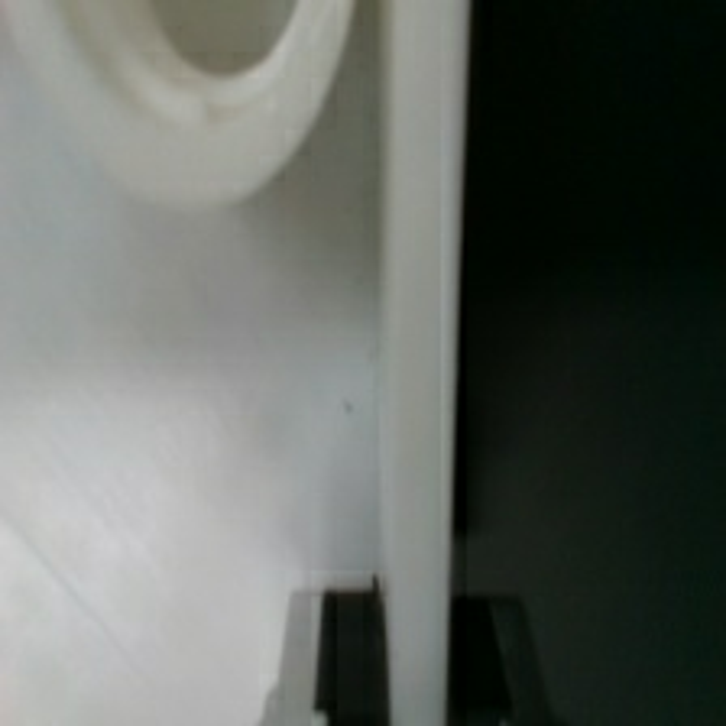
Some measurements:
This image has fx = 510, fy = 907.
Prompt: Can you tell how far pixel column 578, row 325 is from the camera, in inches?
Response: 4.5 in

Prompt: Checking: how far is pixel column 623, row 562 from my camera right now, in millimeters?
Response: 129 mm

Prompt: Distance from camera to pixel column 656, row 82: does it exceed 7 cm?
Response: yep

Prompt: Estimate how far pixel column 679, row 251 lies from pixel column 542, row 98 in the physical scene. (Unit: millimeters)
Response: 37 mm

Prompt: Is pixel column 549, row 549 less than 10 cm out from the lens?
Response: nope

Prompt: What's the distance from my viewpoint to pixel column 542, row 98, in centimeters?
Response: 10.6 cm

